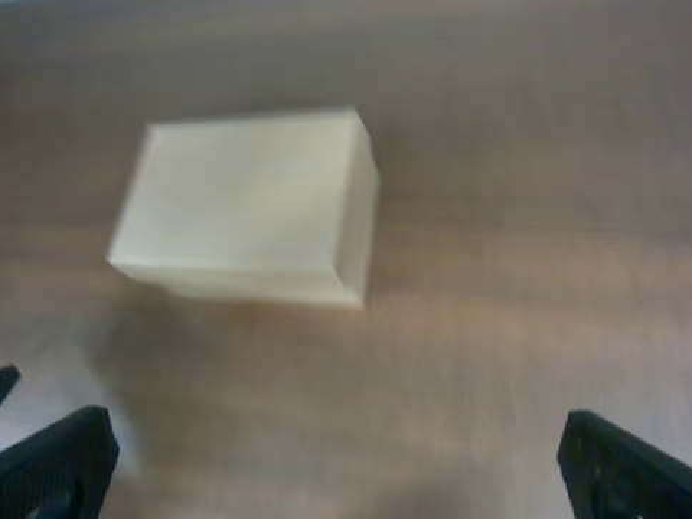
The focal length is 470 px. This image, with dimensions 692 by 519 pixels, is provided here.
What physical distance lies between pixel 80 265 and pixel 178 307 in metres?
0.15

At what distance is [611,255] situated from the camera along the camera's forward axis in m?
0.38

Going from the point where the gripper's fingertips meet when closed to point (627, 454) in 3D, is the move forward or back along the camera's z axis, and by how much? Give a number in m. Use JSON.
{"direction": "back", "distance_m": 0.020}

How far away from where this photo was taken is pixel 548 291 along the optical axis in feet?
1.25

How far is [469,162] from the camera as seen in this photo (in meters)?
0.44

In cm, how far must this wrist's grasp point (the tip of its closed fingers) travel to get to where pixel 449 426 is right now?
29.8

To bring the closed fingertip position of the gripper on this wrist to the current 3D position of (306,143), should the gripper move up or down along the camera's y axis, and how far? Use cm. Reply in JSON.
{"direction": "up", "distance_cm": 12.7}

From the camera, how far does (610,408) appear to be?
1.121 ft

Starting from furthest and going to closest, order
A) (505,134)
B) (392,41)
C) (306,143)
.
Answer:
(392,41), (505,134), (306,143)

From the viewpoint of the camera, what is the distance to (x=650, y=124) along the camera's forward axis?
0.41 metres

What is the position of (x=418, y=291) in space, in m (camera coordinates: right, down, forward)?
(0.063, 0.028, 0.410)

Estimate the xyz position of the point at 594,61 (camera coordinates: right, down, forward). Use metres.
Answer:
(0.239, -0.191, 0.449)

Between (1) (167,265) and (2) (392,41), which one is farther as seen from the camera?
(2) (392,41)

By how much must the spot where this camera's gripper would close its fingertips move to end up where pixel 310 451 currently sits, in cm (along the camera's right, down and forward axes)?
(-2.7, 12.3, 28.8)

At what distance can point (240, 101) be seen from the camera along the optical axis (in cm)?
55.0

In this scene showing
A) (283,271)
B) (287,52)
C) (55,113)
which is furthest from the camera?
(55,113)

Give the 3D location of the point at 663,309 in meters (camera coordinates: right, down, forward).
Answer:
(0.242, 0.038, 0.357)

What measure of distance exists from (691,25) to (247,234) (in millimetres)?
453

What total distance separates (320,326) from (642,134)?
33.0cm

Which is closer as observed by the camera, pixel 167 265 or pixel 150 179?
pixel 167 265

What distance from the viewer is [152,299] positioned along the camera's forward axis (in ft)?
1.57

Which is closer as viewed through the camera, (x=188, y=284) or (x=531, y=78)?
(x=188, y=284)

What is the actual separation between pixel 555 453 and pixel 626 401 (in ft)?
0.21

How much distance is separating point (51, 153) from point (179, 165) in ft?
1.07

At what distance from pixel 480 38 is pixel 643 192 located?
0.759ft

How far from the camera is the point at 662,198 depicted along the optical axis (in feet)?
1.27

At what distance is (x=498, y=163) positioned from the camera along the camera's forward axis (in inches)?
17.16
